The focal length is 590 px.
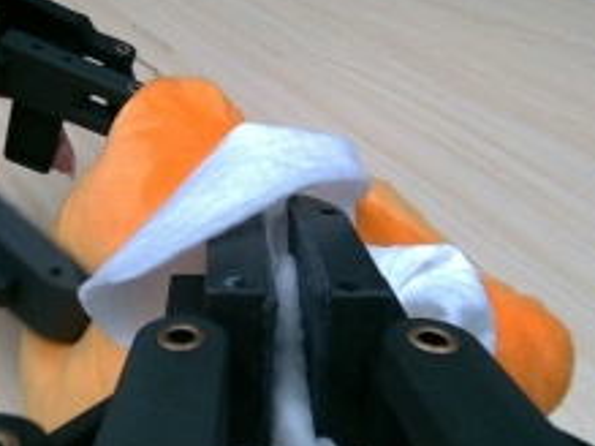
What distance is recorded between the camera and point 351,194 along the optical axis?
122 mm

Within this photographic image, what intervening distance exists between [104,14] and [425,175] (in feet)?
0.98

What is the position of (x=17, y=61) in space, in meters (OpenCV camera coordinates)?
(-0.087, -0.051, 0.172)

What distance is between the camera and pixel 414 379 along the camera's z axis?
6.5cm

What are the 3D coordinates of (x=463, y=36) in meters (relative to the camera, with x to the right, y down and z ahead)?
(0.116, -0.133, 0.437)

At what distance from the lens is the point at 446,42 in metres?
0.43

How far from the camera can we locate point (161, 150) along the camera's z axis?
0.447ft

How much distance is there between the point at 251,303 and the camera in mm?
75

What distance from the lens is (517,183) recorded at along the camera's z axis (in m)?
0.32

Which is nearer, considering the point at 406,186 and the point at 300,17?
the point at 406,186

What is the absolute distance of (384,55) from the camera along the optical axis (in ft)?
1.36

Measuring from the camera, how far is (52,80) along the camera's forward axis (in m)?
0.18

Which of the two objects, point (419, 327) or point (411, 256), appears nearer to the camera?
point (419, 327)

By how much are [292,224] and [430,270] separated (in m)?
0.02

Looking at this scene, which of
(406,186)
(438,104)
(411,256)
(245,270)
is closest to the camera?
(245,270)

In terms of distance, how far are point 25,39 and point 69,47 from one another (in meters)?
0.02

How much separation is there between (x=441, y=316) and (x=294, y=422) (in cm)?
2.9

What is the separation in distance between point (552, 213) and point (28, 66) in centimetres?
25.0

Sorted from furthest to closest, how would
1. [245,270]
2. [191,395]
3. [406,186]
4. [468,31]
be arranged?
[468,31], [406,186], [245,270], [191,395]

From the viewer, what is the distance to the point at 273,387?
3.42 inches

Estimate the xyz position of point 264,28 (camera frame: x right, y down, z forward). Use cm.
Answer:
(-2.5, -14.7, 44.3)

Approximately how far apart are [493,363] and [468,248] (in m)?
0.23

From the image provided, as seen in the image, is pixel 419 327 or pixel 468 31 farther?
pixel 468 31
